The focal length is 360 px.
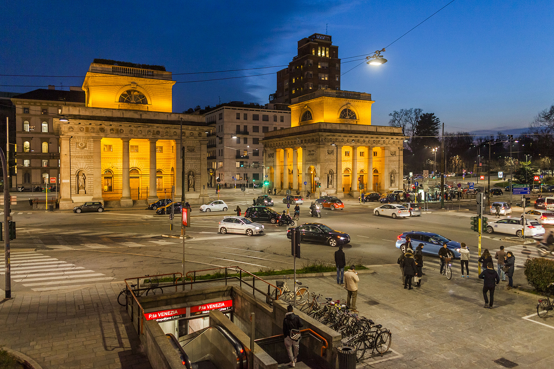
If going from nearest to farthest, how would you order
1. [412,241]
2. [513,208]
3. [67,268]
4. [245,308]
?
1. [245,308]
2. [67,268]
3. [412,241]
4. [513,208]

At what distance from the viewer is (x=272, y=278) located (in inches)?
611

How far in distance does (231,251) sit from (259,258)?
97.1 inches

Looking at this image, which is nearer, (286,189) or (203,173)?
(203,173)

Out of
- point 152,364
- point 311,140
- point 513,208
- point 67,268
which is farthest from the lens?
point 311,140

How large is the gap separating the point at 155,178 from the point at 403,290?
41.5 metres

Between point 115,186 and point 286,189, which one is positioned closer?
point 115,186

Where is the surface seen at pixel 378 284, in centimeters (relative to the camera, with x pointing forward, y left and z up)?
(1555, -428, -423)

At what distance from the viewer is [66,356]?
891 cm

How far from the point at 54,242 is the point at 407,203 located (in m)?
35.5

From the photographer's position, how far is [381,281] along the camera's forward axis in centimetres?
1593

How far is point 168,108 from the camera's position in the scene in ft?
174

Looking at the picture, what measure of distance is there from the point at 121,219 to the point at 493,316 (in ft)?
112

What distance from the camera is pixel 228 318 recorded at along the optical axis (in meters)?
12.2

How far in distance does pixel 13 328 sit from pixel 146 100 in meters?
45.6

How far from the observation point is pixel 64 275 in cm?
1689

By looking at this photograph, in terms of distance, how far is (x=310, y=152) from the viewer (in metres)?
63.3

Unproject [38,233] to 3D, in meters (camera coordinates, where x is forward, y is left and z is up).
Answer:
(28.60, 19.17, -3.95)

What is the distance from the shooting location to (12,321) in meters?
11.0

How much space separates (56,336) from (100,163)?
40.9 meters

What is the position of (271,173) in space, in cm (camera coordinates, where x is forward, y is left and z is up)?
(7703, 121, 229)

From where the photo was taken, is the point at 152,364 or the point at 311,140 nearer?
the point at 152,364

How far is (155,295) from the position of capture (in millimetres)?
12185
